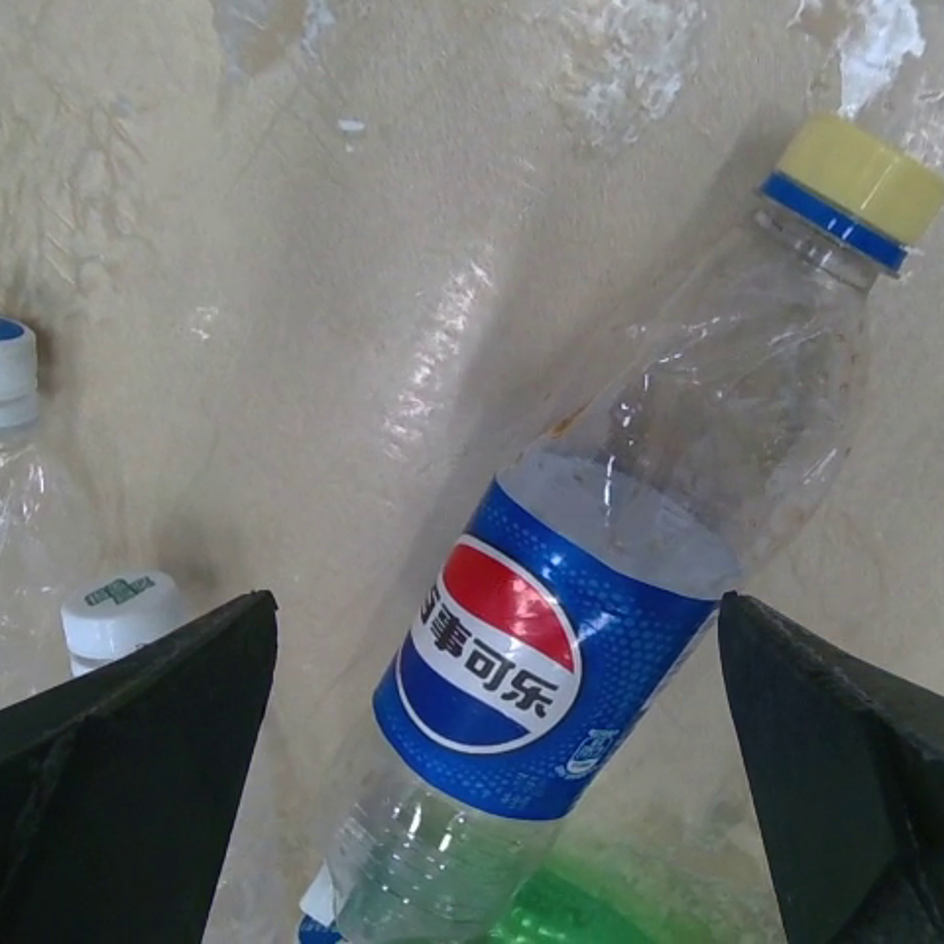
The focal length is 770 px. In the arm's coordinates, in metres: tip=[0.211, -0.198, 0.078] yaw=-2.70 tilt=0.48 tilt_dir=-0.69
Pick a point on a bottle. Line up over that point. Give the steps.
Bottle: at (592, 565)
Spot straight below the gripper: (514, 565)
Error right in the picture ≈ 0.017 m
Error up in the picture ≈ 0.003 m
Picture right, in the arm's axes = (cos(yaw), sin(yaw)) = (cos(-2.70), sin(-2.70)) = (-0.904, -0.427)
Picture up, in the arm's axes = (-sin(yaw), cos(yaw)) = (0.427, -0.904)
Move = error right × picture right + error up × picture up = 0.017 × (-0.904, -0.427) + 0.003 × (0.427, -0.904) = (-0.014, -0.010) m
Goal = tip + move = (0.211, -0.198) + (-0.014, -0.010) = (0.197, -0.208) m
Distance to move = √((-0.014)² + (-0.010)²) = 0.017 m
Lined up before moving (within 0.02 m)? 0.017 < 0.02, so yes
